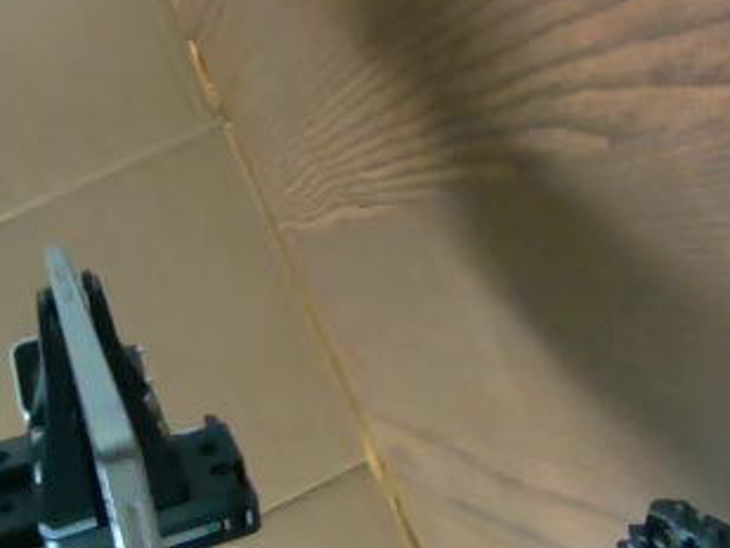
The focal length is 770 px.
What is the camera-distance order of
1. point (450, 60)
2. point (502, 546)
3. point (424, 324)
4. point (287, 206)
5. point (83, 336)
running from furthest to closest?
point (287, 206), point (502, 546), point (424, 324), point (450, 60), point (83, 336)

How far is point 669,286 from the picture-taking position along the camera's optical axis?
0.30 m

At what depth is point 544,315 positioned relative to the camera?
0.39 m

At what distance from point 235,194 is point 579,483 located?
17.89 inches

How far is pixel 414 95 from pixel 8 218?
0.46 metres

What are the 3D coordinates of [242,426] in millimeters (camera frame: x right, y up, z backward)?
(-124, -153, -757)

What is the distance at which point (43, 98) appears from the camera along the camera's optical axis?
69.7 centimetres

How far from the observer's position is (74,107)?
0.71 metres

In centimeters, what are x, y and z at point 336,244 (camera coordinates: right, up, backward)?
(-2.5, 2.3, -62.0)

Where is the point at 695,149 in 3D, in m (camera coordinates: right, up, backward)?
(0.100, 0.038, -0.260)

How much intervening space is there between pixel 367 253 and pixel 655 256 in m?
0.29

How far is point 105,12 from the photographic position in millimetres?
718

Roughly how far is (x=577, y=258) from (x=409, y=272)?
179 millimetres

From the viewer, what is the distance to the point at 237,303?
2.494 ft

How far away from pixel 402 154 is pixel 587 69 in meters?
0.17

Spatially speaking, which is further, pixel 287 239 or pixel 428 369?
pixel 287 239

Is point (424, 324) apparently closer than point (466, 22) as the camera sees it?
No

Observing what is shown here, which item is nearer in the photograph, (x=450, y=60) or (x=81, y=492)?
(x=81, y=492)

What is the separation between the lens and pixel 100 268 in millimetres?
713

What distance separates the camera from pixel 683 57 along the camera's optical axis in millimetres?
248

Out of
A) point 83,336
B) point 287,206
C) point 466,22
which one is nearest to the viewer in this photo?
point 83,336

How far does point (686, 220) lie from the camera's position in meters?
0.28

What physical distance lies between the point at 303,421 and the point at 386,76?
17.57 inches
